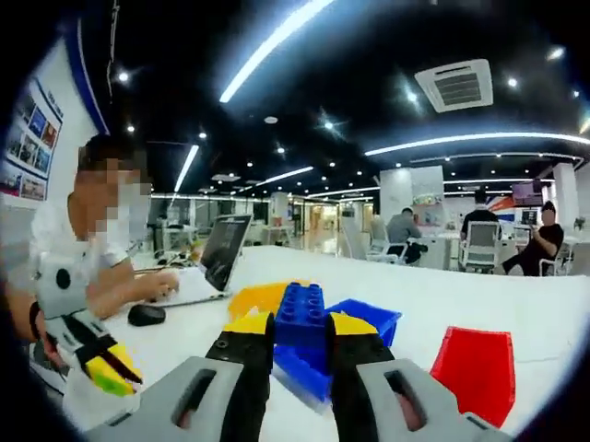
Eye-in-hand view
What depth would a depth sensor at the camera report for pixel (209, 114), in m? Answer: Roughly 2.60 m.
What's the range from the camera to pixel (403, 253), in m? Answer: Maybe 2.39 m.
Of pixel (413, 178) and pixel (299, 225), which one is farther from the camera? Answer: The more distant is pixel (299, 225).
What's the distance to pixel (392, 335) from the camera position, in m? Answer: The depth is 0.24 m.
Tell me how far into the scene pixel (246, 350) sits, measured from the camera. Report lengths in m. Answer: The depth is 0.06 m.
